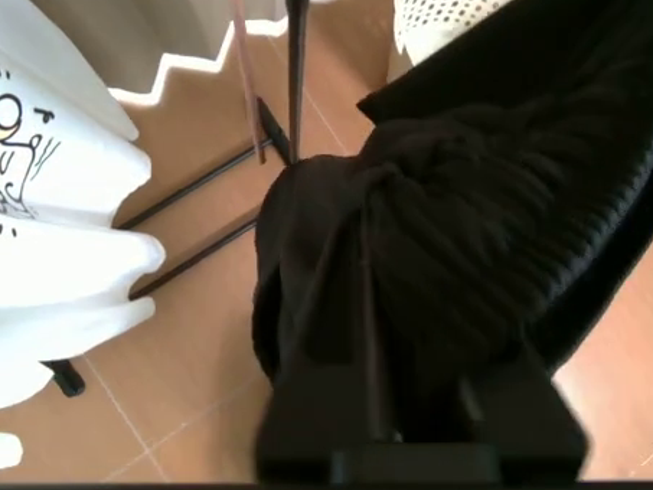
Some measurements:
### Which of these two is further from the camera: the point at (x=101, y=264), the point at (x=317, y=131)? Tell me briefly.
Looks like the point at (x=317, y=131).

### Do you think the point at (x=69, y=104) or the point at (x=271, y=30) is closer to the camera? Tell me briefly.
It's the point at (x=69, y=104).

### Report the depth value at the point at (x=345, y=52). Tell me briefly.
134 cm.

